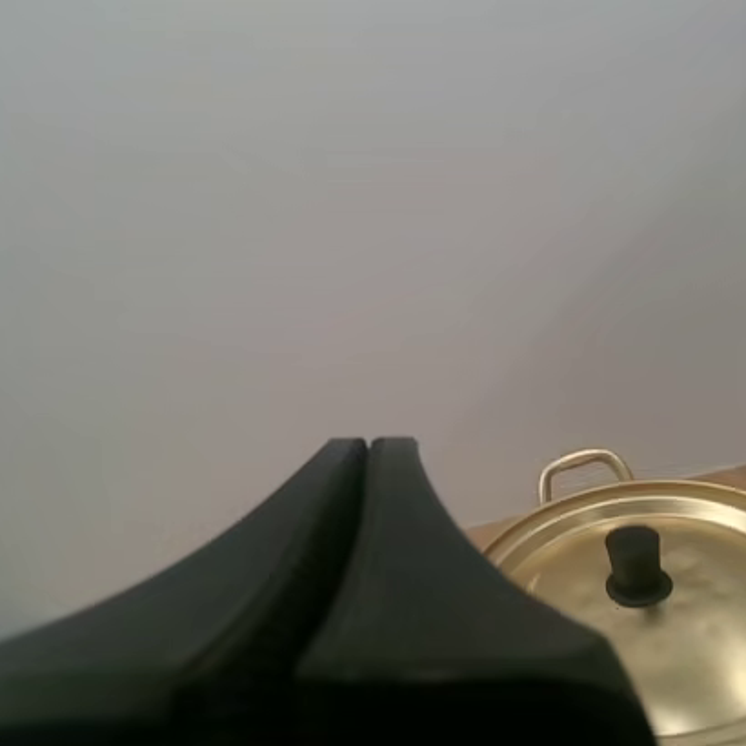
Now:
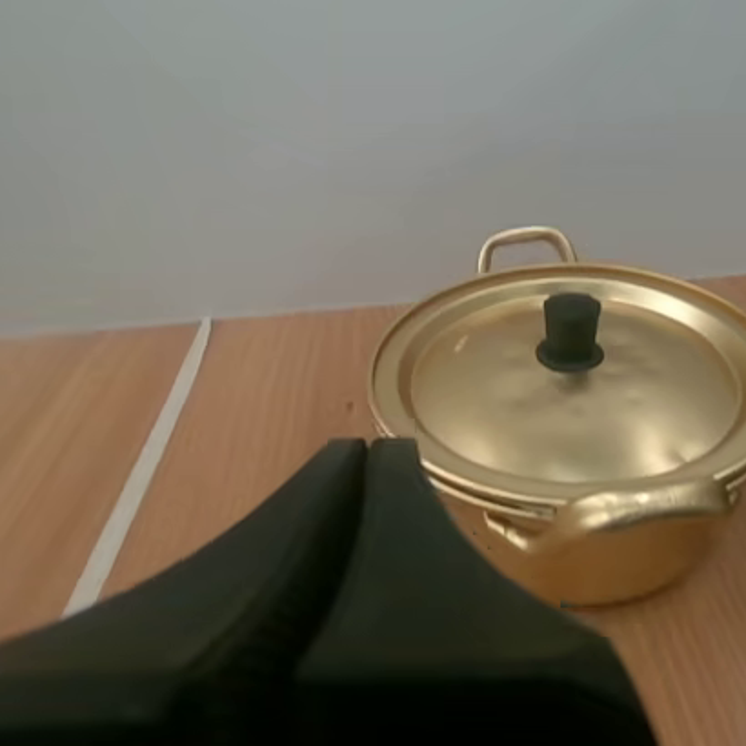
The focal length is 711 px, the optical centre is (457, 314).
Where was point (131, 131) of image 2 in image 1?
[212, 403]
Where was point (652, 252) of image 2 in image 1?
[707, 443]
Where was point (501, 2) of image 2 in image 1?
[524, 248]
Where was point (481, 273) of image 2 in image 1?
[542, 503]
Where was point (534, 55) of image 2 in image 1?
[561, 286]
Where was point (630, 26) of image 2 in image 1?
[643, 248]
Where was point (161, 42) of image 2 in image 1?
[234, 325]
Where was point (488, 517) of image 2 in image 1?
out of view
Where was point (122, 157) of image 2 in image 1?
[205, 426]
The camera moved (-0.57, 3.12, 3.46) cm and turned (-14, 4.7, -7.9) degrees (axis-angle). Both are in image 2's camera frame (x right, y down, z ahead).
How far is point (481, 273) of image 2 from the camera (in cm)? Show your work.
Match in image 1: (542, 503)
Lens distortion: small
Without the rotation = (542, 503) rotated by (14, -4.7, 7.9) degrees = (467, 330)
Parallax in y = 330 - 273 = 57 px
Pixels from centre = 330 - 314 = 16 px
Depth = (focal length * move down - pixels from centre * move ahead) / parallax = (711 * 3.12 - 16 * 3.46) / 57 = (2218.32 - 55.36) / 57 = 2162.96 / 57 = 37.9 cm
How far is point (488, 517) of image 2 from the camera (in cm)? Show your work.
Match in image 1: out of view, so can't triangulate
Depth ≈ 24.6 cm
